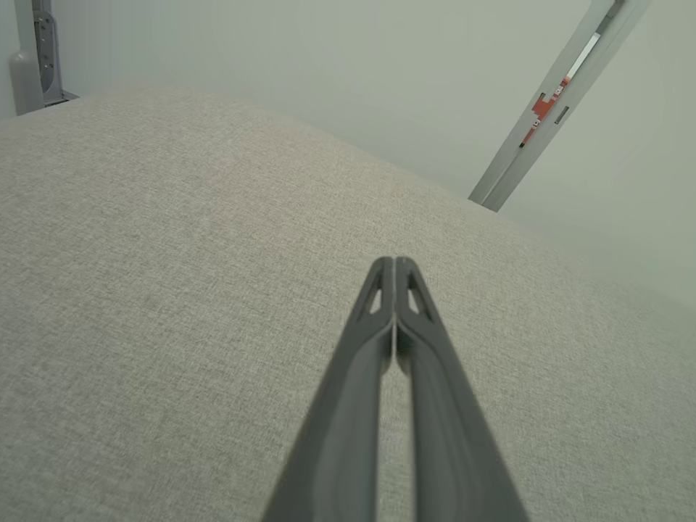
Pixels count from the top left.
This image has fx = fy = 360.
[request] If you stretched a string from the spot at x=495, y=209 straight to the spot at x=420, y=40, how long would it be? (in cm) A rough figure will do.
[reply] About 38 cm.
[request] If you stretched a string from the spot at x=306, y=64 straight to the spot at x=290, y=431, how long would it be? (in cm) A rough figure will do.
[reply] About 69 cm.
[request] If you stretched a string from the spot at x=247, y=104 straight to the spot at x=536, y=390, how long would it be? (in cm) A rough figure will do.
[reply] About 45 cm.
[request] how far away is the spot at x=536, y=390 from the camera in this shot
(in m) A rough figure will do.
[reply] 0.24 m from the camera.
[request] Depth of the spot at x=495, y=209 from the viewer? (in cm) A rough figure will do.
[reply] Roughly 77 cm.
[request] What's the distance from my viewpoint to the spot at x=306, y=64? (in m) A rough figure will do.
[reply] 0.69 m from the camera.
